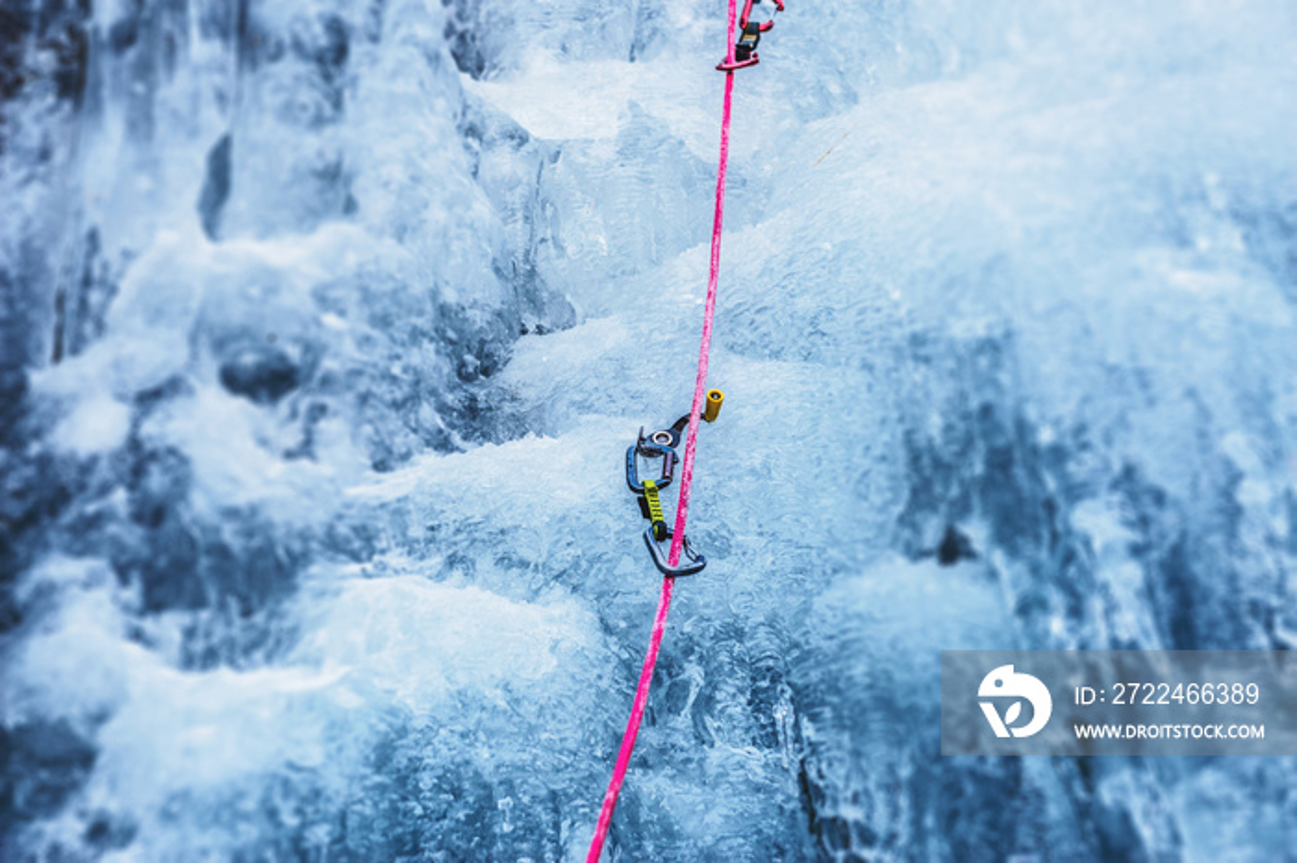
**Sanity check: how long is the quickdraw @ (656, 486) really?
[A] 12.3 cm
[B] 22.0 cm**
B

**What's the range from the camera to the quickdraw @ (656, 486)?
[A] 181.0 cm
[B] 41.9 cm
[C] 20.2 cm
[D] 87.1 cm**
D

